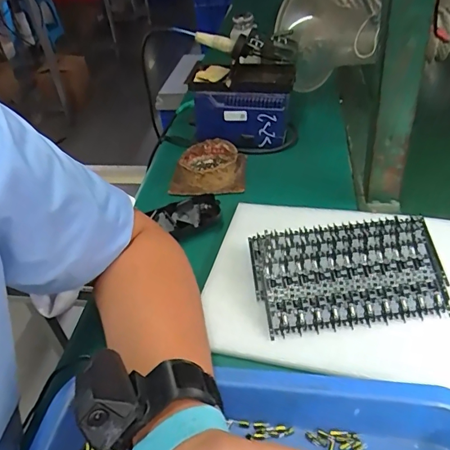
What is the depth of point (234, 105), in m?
0.62
